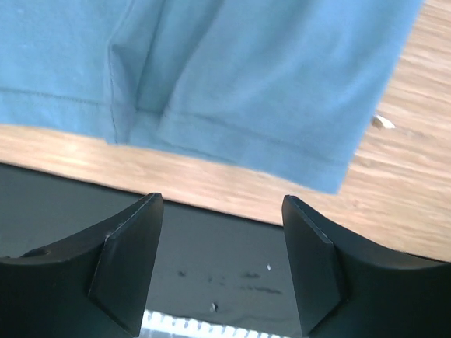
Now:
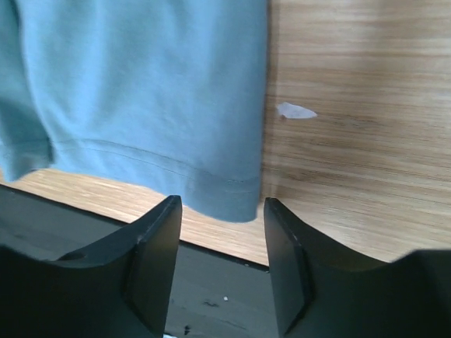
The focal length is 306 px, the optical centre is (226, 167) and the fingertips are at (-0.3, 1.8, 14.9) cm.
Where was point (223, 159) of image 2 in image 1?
[330, 147]
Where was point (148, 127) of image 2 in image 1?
[270, 115]
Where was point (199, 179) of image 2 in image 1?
[303, 158]
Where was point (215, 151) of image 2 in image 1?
[328, 139]
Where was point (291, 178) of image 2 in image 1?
[362, 165]
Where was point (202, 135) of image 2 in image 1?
[320, 128]
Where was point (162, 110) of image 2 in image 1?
[293, 105]
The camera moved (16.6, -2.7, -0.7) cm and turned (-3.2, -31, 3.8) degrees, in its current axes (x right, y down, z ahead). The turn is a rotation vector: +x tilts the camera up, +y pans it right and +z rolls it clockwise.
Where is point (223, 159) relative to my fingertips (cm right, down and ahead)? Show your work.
Match in image 1: (330, 147)
Lens distortion: small
With the camera's turn undone = (330, 147) rotated by (3.2, 31, -3.8) degrees = (586, 98)
Shift in x = 586 - 223 = 363 px
Pixels from centre = 586 - 226 = 360 px
Depth = (focal length * move right - pixels from centre * move ahead) / shift = (306 * 16.6 - 360 * (-0.7)) / 363 = (5079.6 - (-252)) / 363 = 5331.6 / 363 = 14.7 cm
Right of the camera = (x - centre x) * depth / focal length = (223 - 226) * 14.7 / 306 = -0.1 cm
Down from the camera = (y - centre y) * depth / focal length = (159 - 167) * 14.7 / 306 = -0.4 cm
Offset = (right, down, depth) - fingertips = (-0.1, -0.4, 14.7) - (-0.3, 1.8, 14.9) = (0.2, -2.2, -0.2) cm
Would closing now pinch that exact spot? no
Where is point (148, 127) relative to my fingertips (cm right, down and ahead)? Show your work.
Match in image 1: (270, 115)
Lens distortion: small
With the camera's turn undone = (270, 115) rotated by (3.2, 31, -3.8) degrees = (472, 70)
Shift in x = 472 - 148 = 324 px
Pixels from centre = 472 - 226 = 246 px
Depth = (focal length * move right - pixels from centre * move ahead) / shift = (306 * 16.6 - 246 * (-0.7)) / 324 = (5079.6 - (-172.2)) / 324 = 5251.8 / 324 = 16.2 cm
Right of the camera = (x - centre x) * depth / focal length = (148 - 226) * 16.2 / 306 = -4.1 cm
Down from the camera = (y - centre y) * depth / focal length = (127 - 167) * 16.2 / 306 = -2.1 cm
Offset = (right, down, depth) - fingertips = (-4.1, -2.1, 16.2) - (-0.3, 1.8, 14.9) = (-3.8, -3.9, 1.3) cm
Would closing now pinch that exact spot? no
